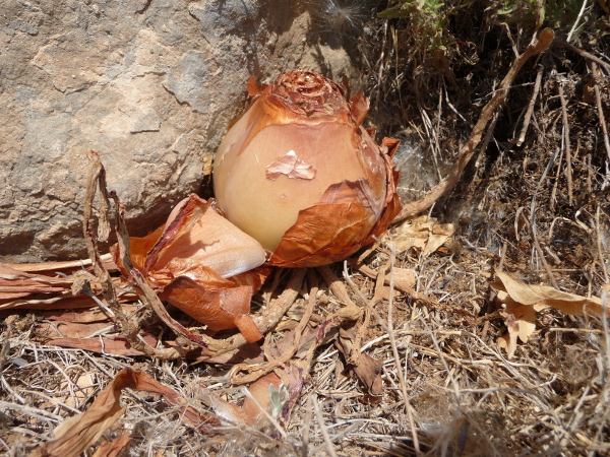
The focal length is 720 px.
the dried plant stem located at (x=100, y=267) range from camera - 42.2 cm
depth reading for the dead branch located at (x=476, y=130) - 50.9 cm
